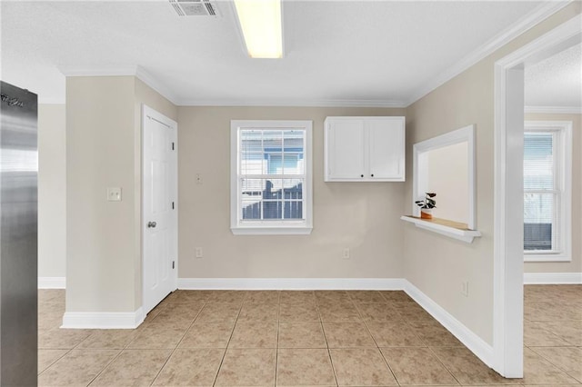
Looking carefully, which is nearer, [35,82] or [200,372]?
[200,372]

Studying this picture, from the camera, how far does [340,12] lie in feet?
6.07

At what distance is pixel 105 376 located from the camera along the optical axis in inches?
81.9

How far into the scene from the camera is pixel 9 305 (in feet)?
4.11

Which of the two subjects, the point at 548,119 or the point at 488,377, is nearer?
the point at 488,377

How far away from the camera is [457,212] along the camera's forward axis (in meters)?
3.74

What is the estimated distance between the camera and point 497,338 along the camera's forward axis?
2119 mm

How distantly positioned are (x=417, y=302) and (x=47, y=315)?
13.2 ft

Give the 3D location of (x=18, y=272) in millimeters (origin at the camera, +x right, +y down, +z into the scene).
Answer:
(-1222, 357, 1299)

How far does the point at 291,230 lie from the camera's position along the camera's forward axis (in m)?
3.81

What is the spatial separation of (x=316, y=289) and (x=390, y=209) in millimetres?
1448

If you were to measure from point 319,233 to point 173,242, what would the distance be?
1.89 m

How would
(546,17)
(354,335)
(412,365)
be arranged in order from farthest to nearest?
(354,335)
(412,365)
(546,17)

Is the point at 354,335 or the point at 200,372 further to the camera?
the point at 354,335

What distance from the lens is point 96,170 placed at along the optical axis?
109 inches

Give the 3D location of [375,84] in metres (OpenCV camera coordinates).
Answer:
(0.92, -1.20, 3.18)

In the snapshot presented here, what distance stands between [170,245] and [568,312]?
15.0 ft

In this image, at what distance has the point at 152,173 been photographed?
3.13m

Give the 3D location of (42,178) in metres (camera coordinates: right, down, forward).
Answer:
(-3.23, -0.19, 3.76)

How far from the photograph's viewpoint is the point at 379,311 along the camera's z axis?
3.15 metres

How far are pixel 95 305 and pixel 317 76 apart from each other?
123 inches

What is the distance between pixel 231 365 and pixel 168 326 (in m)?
0.95

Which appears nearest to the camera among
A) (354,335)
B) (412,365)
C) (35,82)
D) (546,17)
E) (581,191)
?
(546,17)
